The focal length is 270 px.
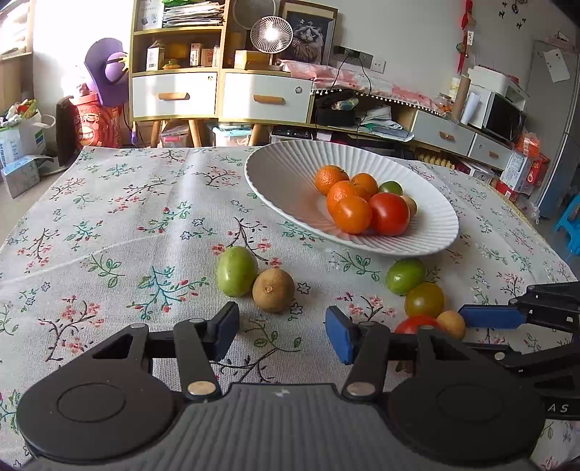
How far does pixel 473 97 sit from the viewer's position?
1.032m

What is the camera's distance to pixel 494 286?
20.6 cm

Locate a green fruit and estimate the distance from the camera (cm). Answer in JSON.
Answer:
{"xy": [236, 271], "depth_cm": 16.5}

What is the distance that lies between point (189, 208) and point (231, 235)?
0.170ft

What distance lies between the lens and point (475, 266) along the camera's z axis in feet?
0.755

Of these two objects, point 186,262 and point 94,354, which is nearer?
point 94,354

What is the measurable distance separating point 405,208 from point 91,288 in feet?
0.812

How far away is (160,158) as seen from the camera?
0.318 metres

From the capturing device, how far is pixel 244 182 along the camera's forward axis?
284mm

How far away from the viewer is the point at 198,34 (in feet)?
2.740

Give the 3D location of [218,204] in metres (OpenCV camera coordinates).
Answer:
(-0.058, -0.040, 0.241)

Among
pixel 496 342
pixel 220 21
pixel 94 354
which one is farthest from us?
pixel 220 21

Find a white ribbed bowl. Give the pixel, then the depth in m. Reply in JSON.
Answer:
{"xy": [276, 178], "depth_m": 0.249}

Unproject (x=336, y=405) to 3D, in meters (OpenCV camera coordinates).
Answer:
(0.013, 0.037, 0.055)

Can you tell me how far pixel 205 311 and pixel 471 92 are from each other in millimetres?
1670

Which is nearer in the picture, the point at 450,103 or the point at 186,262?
the point at 186,262

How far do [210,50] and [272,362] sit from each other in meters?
1.213

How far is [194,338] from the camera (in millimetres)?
88

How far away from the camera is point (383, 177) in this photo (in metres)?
0.296

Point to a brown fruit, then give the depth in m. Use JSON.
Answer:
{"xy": [273, 290], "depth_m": 0.158}
